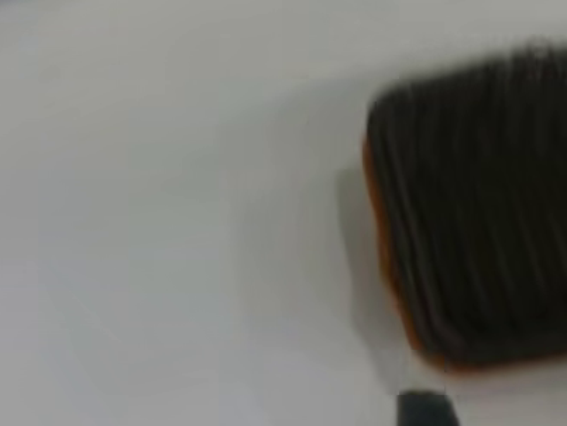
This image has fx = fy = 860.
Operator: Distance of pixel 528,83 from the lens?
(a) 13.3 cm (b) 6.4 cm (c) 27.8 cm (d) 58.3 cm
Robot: d
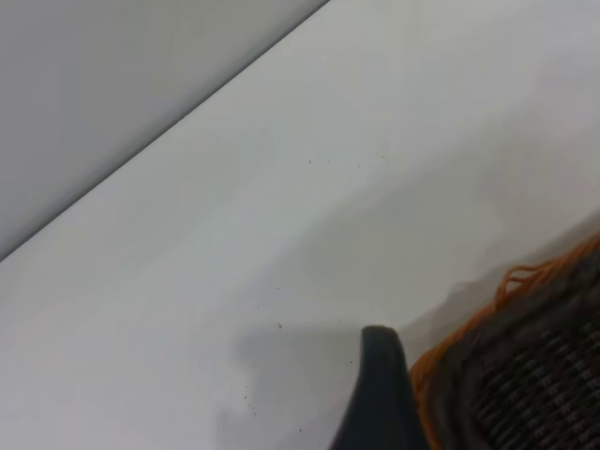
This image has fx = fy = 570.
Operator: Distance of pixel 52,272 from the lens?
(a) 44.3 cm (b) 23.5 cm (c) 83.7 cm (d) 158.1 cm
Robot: a
